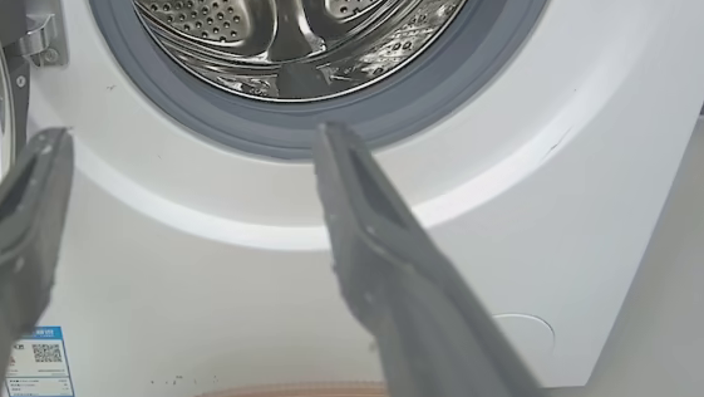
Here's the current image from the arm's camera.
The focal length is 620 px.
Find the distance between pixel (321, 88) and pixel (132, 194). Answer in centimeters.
18.6 cm.
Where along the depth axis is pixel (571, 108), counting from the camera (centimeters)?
53.6 cm.
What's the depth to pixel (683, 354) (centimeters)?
84.3 cm.
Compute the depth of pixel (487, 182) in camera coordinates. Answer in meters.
0.560 m.
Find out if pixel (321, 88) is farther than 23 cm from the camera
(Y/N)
Y.
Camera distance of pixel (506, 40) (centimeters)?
49.8 cm.
